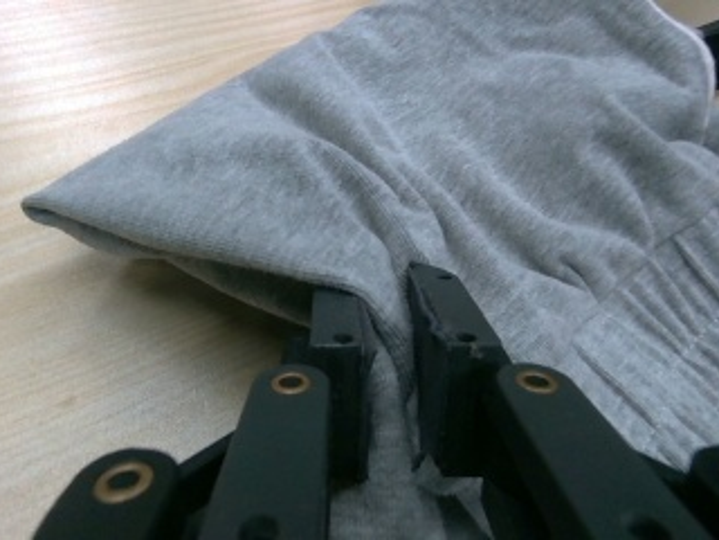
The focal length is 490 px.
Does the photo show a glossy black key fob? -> No
Is there a grey garment in view? -> Yes
